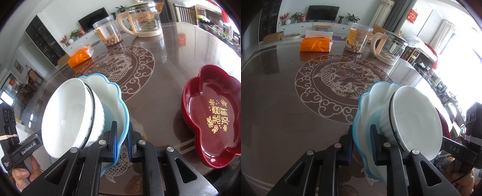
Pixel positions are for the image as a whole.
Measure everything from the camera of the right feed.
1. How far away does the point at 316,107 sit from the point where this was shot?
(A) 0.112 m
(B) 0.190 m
(B)
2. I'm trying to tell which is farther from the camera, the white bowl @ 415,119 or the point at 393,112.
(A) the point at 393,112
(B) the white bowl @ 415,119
(B)
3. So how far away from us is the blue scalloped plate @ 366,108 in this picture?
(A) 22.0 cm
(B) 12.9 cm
(B)
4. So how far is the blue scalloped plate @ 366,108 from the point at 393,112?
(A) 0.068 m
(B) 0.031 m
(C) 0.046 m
(C)
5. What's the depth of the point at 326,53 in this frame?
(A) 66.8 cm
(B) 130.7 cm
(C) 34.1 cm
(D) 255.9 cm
(C)
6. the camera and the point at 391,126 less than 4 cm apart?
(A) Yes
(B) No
(B)
